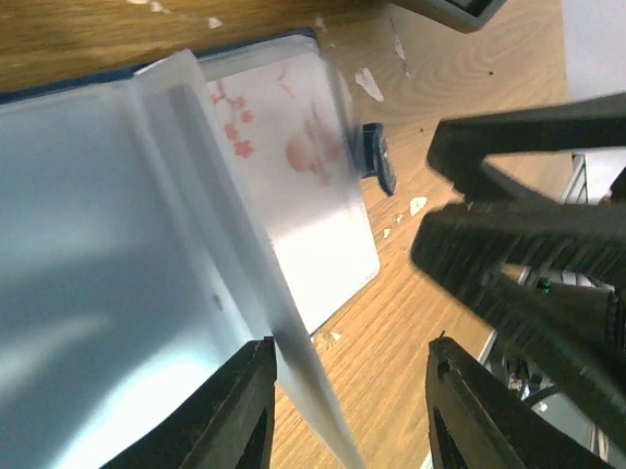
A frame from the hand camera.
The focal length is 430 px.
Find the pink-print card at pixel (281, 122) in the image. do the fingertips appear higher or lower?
Lower.
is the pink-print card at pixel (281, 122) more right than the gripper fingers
No.
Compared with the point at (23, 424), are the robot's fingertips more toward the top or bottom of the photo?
Top.
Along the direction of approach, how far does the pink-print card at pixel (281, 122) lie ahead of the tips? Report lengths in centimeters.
6.5 cm.
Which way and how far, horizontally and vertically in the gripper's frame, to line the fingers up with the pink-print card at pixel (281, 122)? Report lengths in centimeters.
2.2 cm left / 3.9 cm up.
